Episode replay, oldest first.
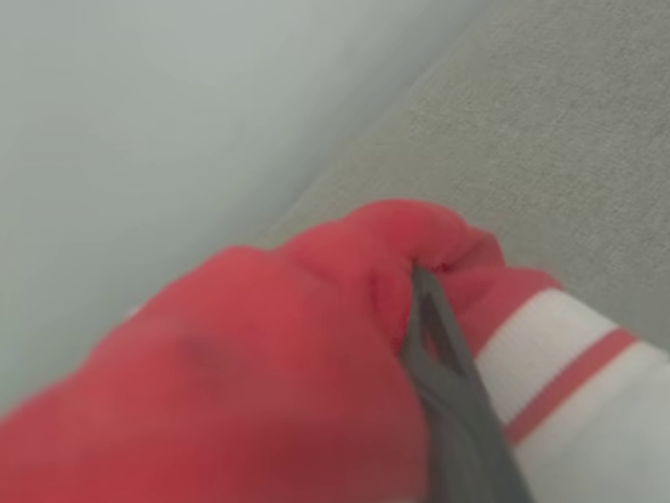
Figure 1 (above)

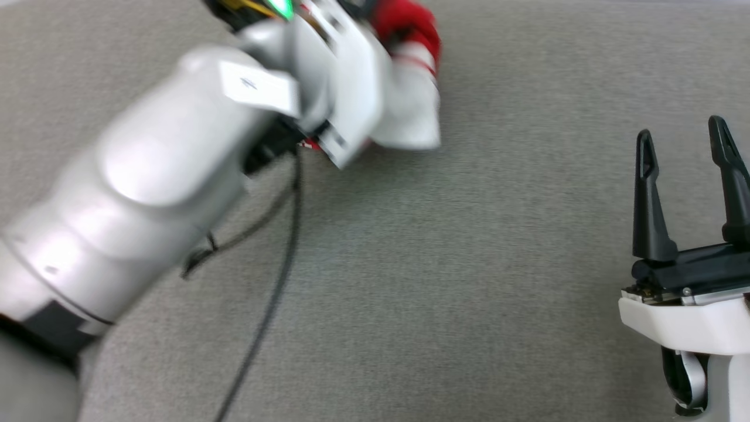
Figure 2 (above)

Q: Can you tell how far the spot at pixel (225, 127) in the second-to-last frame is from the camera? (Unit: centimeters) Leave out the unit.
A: 50.7
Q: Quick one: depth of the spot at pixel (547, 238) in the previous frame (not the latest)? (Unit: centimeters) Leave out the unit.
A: 29.3
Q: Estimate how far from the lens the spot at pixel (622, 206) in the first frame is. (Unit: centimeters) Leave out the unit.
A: 28.7
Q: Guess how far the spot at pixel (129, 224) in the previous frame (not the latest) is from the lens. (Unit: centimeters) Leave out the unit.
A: 49.1
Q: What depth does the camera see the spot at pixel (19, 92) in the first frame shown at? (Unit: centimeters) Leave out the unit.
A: 38.9
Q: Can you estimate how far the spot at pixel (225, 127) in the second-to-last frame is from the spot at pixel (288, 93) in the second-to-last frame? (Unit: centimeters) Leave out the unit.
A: 6.8
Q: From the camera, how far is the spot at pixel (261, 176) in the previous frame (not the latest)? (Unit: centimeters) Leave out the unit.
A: 56.0
